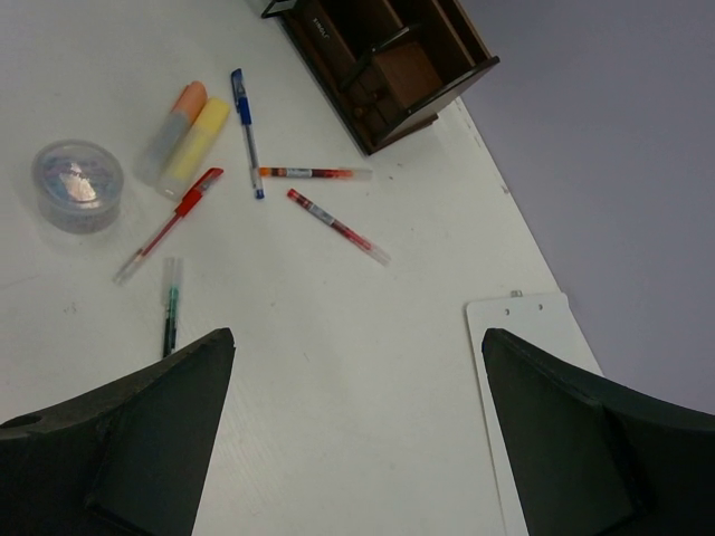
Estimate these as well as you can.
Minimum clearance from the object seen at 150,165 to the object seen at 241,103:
4 cm
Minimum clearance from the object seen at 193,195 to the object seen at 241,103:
3 cm
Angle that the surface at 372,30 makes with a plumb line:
2°
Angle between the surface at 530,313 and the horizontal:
1°
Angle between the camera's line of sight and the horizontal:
56°
